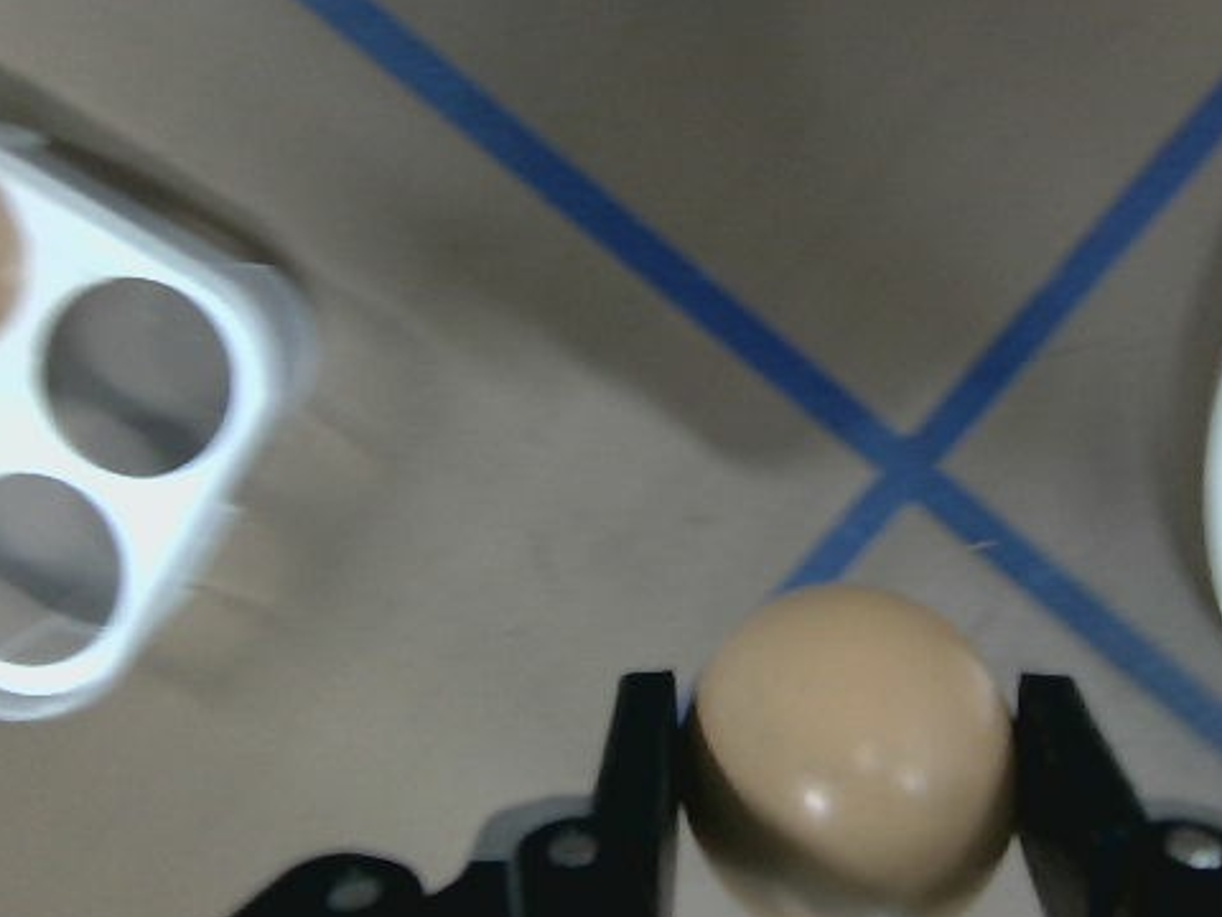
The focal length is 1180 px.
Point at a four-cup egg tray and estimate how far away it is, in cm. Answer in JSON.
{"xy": [80, 449], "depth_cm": 25.2}
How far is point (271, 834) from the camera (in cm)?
28.1
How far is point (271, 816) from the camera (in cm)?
28.0
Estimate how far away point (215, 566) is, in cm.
26.8
